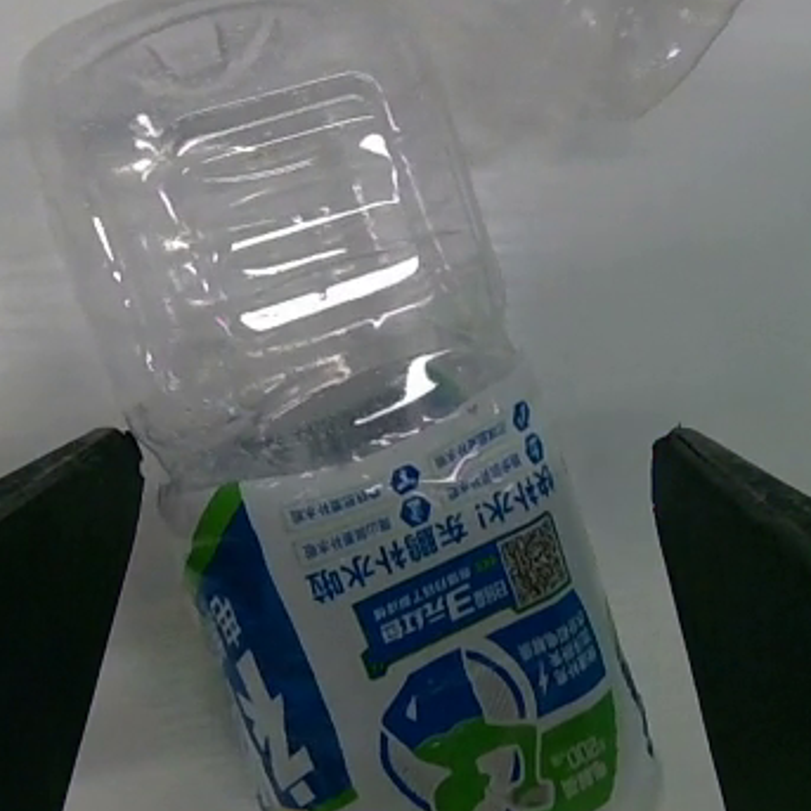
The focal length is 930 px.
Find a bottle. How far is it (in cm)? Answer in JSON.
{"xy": [244, 140], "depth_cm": 17.4}
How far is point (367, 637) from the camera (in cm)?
12.9
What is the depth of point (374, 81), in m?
0.18
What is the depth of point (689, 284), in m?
0.22
